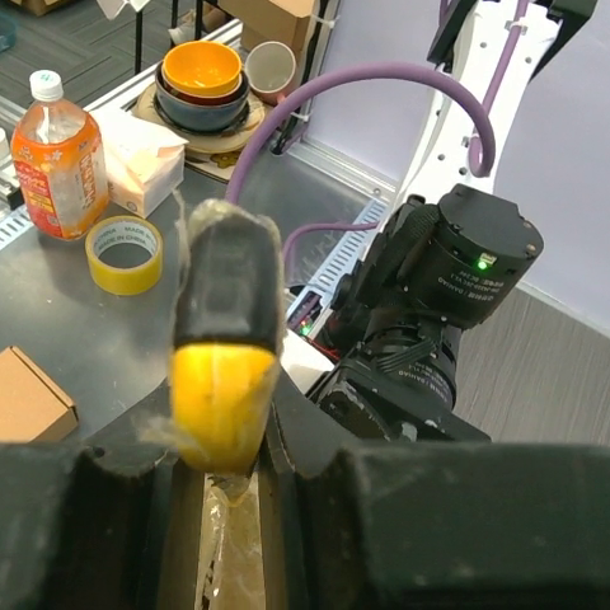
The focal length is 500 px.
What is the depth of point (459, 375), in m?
0.61
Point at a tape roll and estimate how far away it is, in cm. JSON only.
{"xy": [113, 231], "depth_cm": 62.5}
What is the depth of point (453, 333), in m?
0.28
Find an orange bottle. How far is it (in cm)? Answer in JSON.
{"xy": [56, 146], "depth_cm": 52.2}
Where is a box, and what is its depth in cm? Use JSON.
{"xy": [8, 400], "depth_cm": 46.7}
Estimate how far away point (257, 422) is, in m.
0.08
